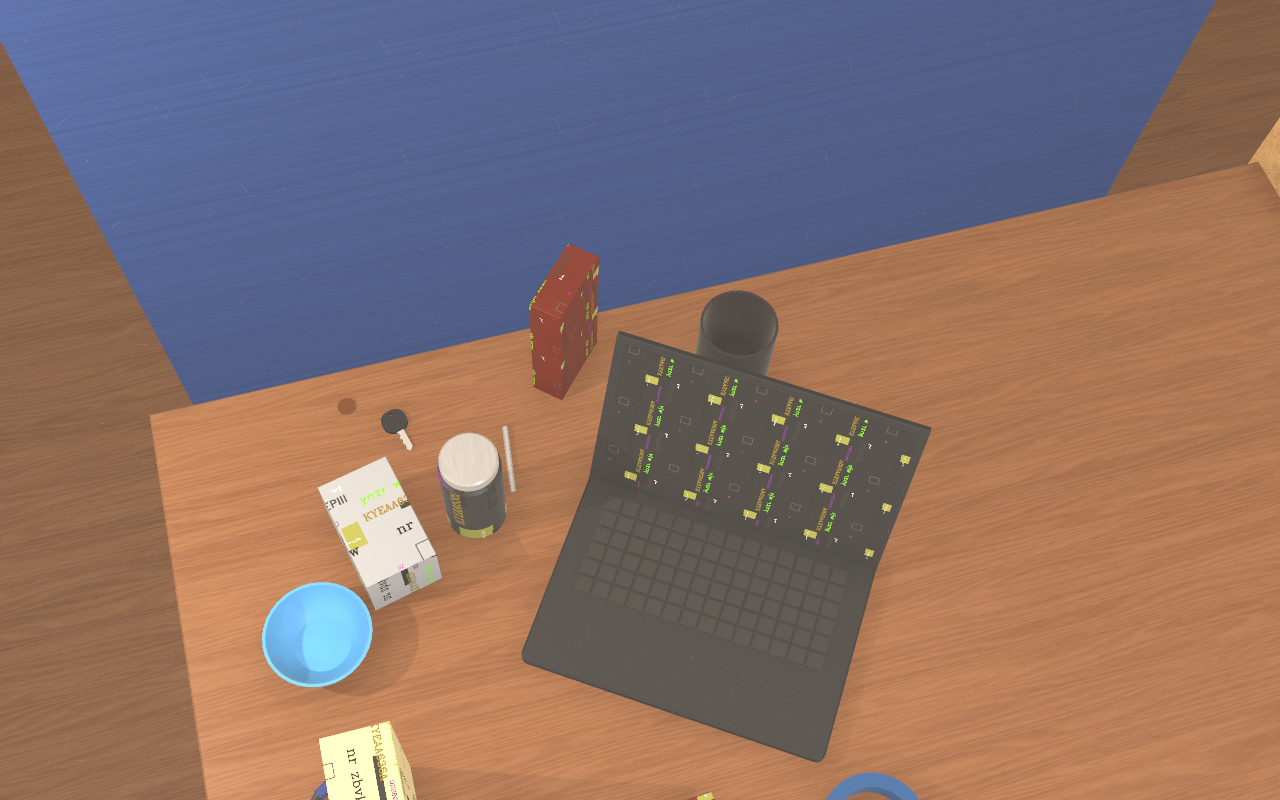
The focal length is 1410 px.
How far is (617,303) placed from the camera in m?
2.024

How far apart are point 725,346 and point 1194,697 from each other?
61.2 cm

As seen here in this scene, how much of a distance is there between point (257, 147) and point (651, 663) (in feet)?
2.266

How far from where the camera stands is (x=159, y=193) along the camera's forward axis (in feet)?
5.041

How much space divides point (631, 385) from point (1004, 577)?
445 mm

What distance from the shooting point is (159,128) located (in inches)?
57.04

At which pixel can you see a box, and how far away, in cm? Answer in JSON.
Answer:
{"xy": [564, 321], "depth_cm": 142.0}

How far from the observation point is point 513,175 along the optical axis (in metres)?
1.689

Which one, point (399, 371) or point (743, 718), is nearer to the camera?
point (743, 718)

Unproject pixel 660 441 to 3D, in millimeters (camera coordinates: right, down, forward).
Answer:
(21, 43, 1444)

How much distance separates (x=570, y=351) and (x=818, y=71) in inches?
18.97

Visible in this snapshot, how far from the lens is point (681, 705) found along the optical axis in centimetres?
139.2

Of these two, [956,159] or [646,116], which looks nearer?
[646,116]

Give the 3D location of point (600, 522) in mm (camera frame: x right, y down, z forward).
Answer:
(-41, 128, 1477)

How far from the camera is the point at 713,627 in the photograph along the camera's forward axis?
1.429 meters

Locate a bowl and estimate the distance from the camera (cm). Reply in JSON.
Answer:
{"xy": [317, 634], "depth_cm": 141.9}

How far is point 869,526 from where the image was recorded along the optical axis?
1432mm

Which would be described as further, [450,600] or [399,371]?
[399,371]

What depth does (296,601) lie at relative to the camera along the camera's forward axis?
1412 mm
